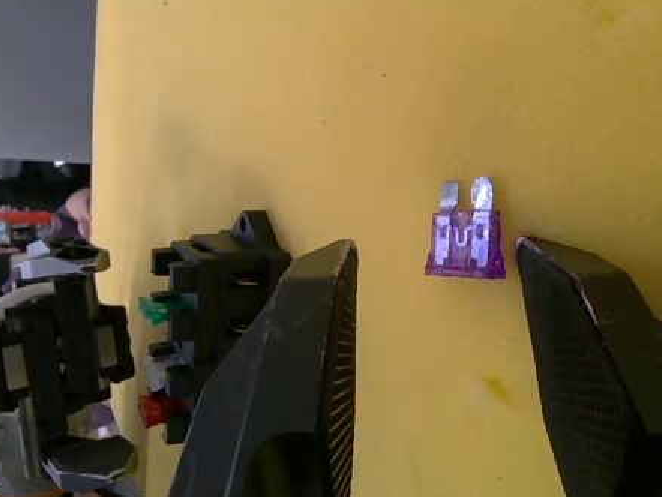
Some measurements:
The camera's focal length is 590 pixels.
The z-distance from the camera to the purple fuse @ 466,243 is 11 cm.
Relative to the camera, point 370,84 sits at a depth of 14 cm.
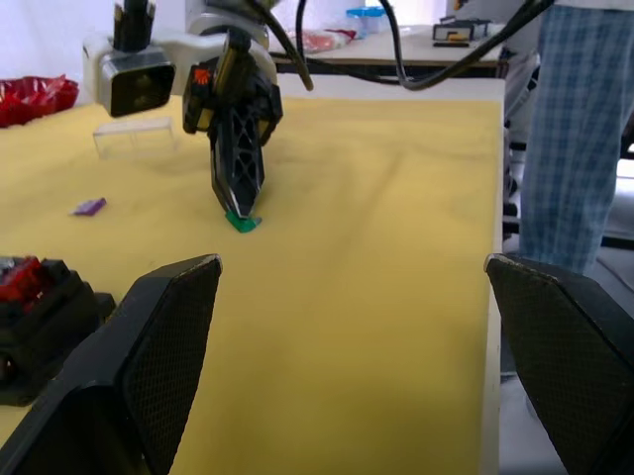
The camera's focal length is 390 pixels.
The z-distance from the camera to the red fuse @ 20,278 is 14 cm.
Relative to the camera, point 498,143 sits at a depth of 32 cm.
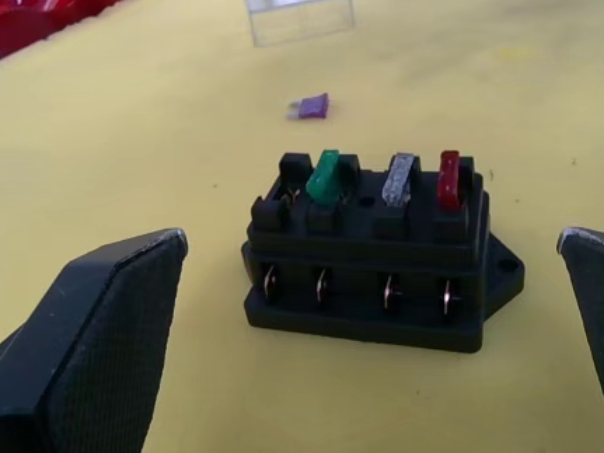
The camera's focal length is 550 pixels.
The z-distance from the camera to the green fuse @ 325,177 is 15 cm.
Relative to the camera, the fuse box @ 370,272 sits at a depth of 15 cm.
